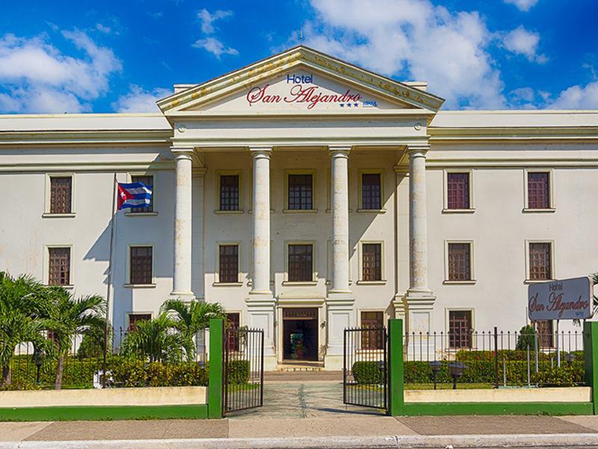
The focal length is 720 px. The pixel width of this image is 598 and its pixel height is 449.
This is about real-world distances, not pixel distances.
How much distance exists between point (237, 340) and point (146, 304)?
620 inches

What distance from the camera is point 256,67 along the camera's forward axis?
104ft

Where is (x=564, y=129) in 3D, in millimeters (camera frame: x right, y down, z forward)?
(12730, -4566, 34562)

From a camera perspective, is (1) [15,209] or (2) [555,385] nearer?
(2) [555,385]

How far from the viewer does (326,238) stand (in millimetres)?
35094

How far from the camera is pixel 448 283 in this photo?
34.6 meters

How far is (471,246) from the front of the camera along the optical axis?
34875 millimetres

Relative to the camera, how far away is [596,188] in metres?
35.1

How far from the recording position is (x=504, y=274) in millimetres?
34688

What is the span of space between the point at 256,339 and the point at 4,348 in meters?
14.4

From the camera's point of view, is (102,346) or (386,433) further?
(102,346)

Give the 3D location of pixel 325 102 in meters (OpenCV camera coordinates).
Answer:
(1.19, -5.45, 32.38)

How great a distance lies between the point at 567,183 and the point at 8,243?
27355mm

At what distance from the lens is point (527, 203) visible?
115 feet

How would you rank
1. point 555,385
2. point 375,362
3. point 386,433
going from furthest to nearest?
1. point 375,362
2. point 555,385
3. point 386,433

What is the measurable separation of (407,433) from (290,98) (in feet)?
66.6

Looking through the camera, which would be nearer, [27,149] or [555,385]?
[555,385]

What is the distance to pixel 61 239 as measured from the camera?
1384 inches

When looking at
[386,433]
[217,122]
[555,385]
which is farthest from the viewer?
[217,122]

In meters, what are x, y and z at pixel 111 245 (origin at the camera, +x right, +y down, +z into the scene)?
(-8.42, 0.92, 32.44)

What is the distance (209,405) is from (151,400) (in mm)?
1398

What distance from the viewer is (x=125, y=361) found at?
19.4 m

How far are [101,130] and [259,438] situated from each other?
23.9m
